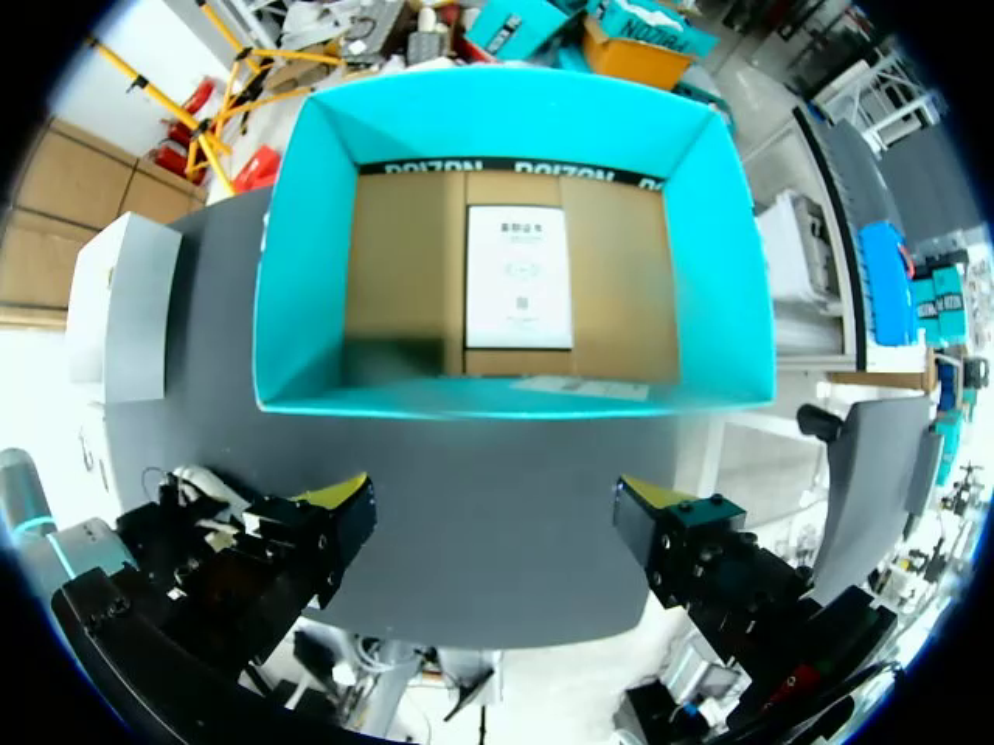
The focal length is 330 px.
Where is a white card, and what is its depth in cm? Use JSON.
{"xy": [516, 278], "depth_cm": 34.6}
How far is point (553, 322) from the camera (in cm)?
34.6
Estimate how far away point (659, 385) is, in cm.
32.1
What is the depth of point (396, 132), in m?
0.266
